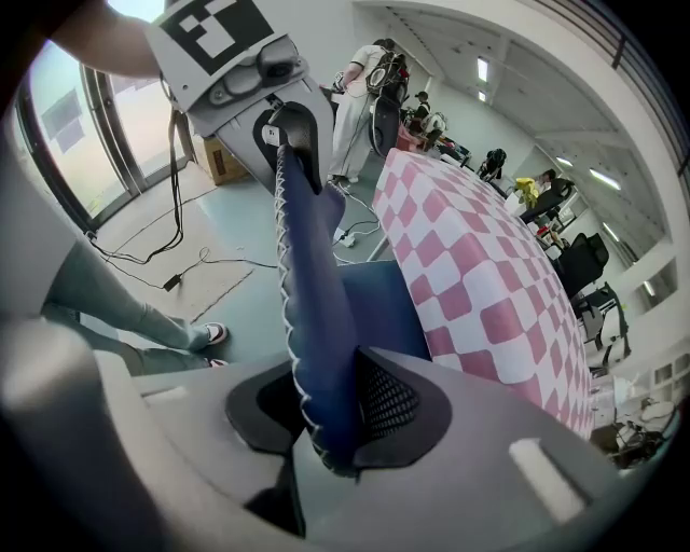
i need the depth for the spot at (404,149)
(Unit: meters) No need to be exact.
2.71 m.

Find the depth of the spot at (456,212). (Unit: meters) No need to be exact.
0.29 m.

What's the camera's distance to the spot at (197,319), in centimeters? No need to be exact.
70 cm.

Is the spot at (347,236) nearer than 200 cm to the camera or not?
Yes.

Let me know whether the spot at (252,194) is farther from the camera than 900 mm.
Yes.

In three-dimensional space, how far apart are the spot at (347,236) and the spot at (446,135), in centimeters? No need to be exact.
690 cm.

